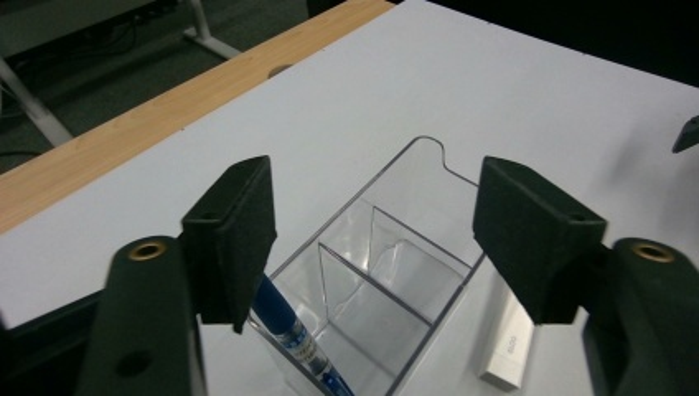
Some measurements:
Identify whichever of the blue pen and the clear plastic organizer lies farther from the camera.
The clear plastic organizer.
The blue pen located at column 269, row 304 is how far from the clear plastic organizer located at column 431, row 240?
~17.3cm.
